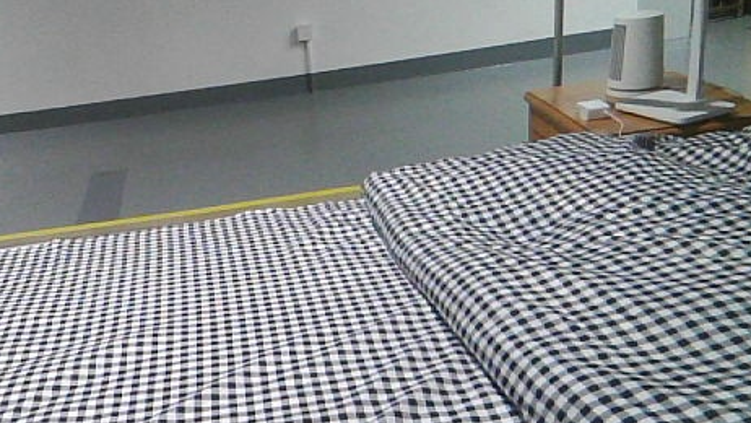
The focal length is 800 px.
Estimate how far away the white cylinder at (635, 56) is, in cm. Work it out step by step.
Real size ≈ 17.8 cm
Edge pixels: (635, 12), (635, 90)
Size in the image = 90 - 12 = 78 px
Distance = focal length × real size / size in the image = 800 × 17.8 / 78 = 182.6 cm
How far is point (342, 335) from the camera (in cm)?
107.7
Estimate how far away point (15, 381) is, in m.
1.07
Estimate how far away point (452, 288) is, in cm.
106.0
